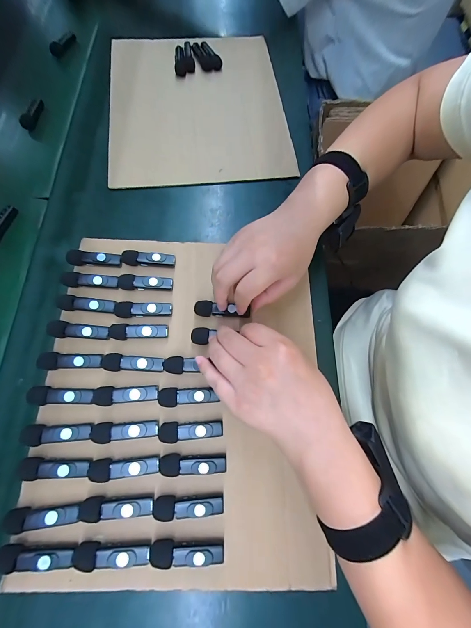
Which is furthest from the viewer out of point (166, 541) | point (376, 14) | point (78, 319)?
point (376, 14)

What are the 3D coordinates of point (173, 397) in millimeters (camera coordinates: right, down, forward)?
(-67, 86, 282)

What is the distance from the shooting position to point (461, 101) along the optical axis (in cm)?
23.2

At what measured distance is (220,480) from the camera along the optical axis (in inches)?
10.91

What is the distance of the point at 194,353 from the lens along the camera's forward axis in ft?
0.975

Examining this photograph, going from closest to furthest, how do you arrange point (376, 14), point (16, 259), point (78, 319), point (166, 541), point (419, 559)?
point (419, 559) < point (166, 541) < point (78, 319) < point (16, 259) < point (376, 14)

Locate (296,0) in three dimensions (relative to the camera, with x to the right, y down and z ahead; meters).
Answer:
(0.115, -0.606, 0.475)

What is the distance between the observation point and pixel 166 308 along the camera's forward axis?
1.006 feet

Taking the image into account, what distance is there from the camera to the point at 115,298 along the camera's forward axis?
30.5 centimetres

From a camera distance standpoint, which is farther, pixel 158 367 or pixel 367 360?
pixel 367 360

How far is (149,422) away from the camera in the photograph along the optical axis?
0.275m

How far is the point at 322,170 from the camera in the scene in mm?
293

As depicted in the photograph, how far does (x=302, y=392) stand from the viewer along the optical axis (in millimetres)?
222

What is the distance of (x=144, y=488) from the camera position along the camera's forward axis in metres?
0.269

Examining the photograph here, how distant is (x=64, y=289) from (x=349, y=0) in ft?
2.411

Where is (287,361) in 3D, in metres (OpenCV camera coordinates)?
(0.041, 0.037, 0.224)

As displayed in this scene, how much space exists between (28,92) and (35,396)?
4.981 ft

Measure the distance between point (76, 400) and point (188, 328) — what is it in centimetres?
13.5

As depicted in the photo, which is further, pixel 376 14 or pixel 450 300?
pixel 376 14

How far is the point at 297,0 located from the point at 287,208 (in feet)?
1.717

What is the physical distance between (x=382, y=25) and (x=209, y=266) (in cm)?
64.7

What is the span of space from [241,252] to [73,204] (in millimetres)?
283

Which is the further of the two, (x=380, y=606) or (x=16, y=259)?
(x=16, y=259)
